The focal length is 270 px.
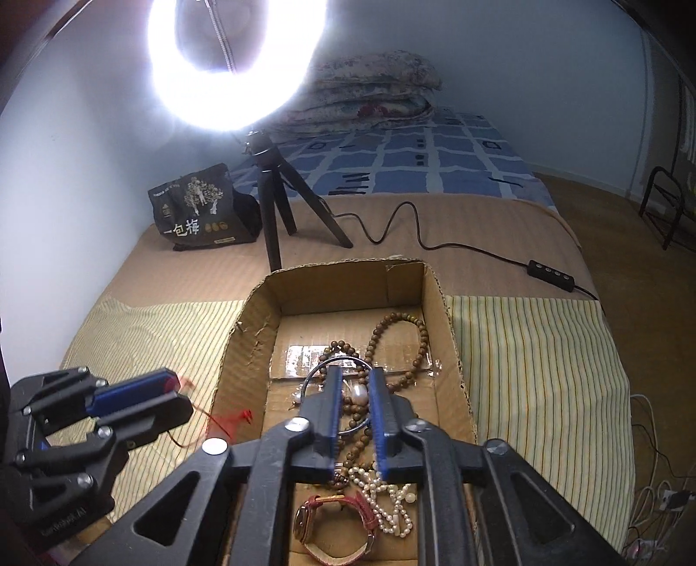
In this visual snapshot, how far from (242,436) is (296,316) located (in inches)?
5.59

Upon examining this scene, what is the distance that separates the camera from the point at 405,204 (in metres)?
0.42

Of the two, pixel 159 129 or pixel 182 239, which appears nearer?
pixel 182 239

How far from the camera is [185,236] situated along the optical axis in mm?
441

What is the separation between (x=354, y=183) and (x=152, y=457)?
60.0cm

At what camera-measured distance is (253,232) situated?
1.416 ft

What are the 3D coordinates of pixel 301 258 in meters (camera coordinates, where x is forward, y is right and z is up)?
(0.381, -0.070, 0.064)

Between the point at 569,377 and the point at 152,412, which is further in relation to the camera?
the point at 569,377

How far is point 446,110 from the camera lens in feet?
3.46

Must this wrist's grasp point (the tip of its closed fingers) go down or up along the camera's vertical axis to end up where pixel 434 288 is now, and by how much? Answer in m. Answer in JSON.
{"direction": "up", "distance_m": 0.049}

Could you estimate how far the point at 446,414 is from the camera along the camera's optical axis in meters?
0.18

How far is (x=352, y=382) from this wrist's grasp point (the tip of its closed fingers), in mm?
108

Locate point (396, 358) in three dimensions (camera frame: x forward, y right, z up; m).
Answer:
(0.238, 0.043, -0.051)

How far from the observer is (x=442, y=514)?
0.140 feet

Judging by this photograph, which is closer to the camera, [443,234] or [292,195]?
[443,234]

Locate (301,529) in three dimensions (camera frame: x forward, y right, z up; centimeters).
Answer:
(13.4, -3.3, -15.6)

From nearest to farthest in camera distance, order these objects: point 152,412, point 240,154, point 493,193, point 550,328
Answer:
point 152,412, point 550,328, point 493,193, point 240,154

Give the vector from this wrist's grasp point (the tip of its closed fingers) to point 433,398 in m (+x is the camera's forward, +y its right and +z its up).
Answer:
(0.081, 0.070, -0.045)

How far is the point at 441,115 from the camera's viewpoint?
0.98m

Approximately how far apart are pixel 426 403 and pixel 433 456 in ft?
0.52

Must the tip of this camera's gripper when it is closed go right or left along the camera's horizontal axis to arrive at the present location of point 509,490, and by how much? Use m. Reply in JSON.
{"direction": "right", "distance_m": 0.039}

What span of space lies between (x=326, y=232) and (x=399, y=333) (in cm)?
22.8

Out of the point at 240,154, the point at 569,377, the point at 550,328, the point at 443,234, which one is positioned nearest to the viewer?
the point at 569,377

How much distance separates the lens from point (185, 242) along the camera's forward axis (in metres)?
0.45

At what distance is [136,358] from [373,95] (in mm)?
1036

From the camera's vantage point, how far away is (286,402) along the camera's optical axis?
23.0cm

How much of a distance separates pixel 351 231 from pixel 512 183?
0.39 metres
